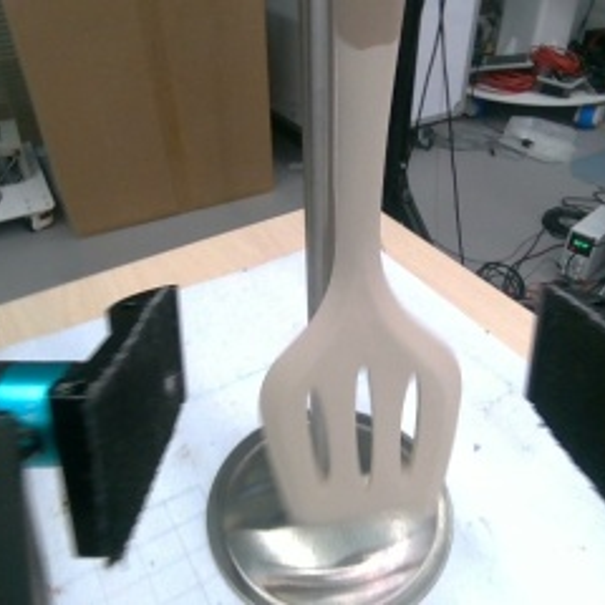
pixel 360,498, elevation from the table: 12.8 cm
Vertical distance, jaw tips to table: 22.8 cm
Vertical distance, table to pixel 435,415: 15.9 cm
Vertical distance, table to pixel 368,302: 20.2 cm
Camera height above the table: 30.0 cm
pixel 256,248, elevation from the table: 0.0 cm
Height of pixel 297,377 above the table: 17.7 cm
